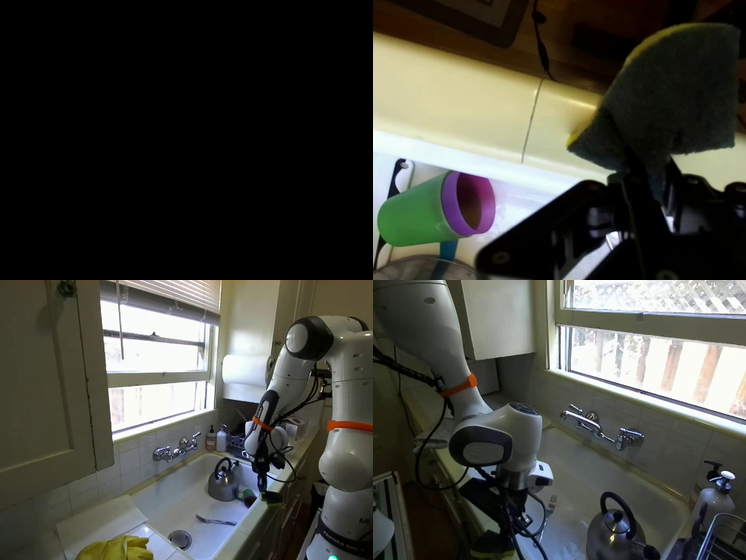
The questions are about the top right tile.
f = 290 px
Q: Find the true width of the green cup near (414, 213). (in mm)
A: About 69 mm.
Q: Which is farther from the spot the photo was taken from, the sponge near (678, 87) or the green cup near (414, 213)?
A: The green cup.
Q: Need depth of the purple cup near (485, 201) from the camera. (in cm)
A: About 35.3 cm.
